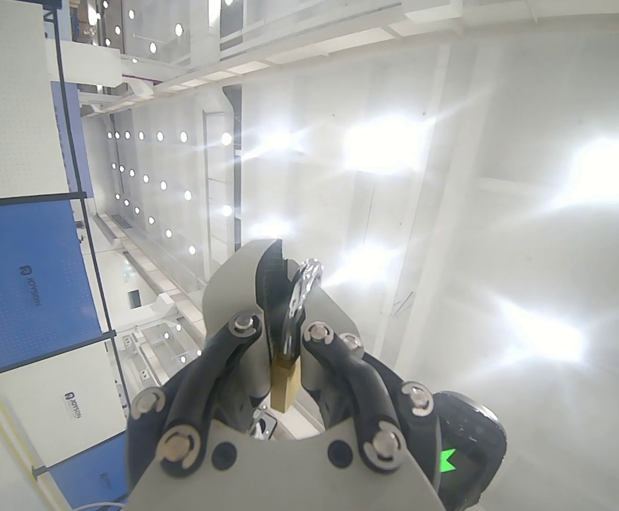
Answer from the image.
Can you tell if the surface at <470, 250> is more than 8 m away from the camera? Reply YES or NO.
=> NO
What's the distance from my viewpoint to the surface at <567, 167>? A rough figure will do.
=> The camera's distance to the surface at <567, 167> comes out to 2.7 m.
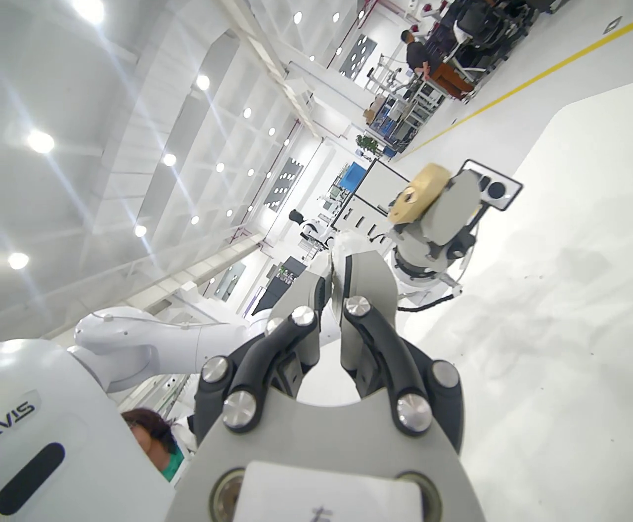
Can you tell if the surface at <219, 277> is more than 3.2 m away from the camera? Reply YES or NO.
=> YES
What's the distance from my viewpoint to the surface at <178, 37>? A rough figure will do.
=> The camera's distance to the surface at <178, 37> comes out to 2.8 m.
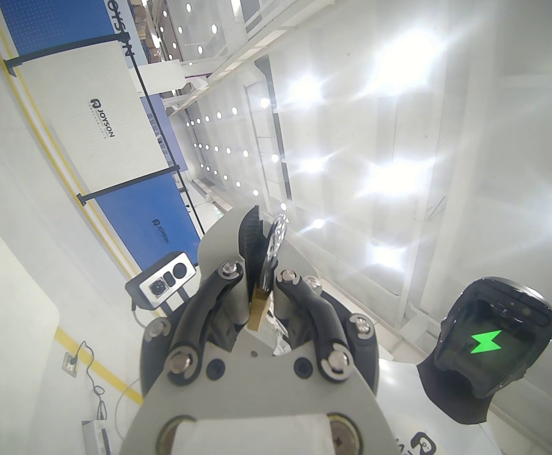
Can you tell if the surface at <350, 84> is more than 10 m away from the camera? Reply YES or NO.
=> NO
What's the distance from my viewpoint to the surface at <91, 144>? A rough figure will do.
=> The camera's distance to the surface at <91, 144> comes out to 2.2 m.
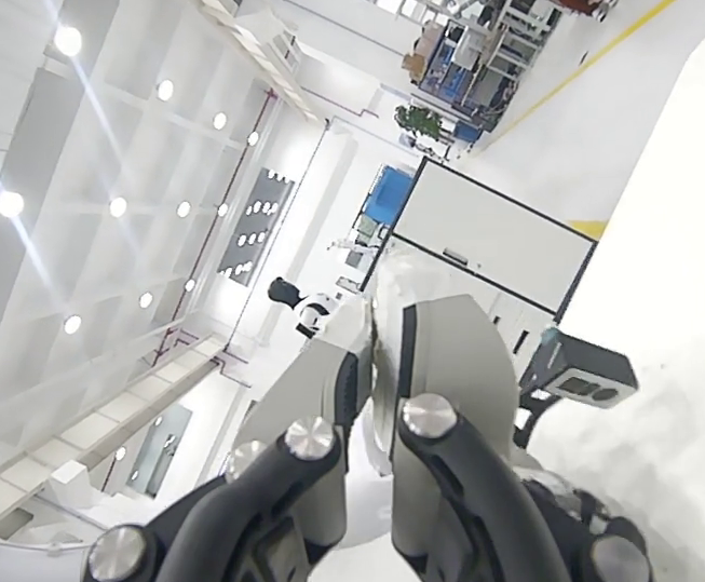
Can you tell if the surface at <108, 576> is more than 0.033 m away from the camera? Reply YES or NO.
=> YES
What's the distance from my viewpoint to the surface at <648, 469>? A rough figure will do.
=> The camera's distance to the surface at <648, 469> comes out to 0.4 m.
